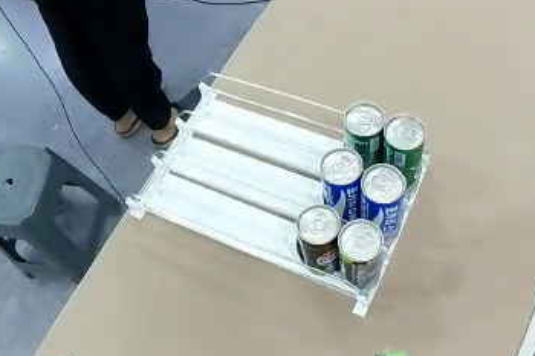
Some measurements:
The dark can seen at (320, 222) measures 4 cm across.
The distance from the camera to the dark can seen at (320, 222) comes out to 63 cm.
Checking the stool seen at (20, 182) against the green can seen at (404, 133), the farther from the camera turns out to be the stool.
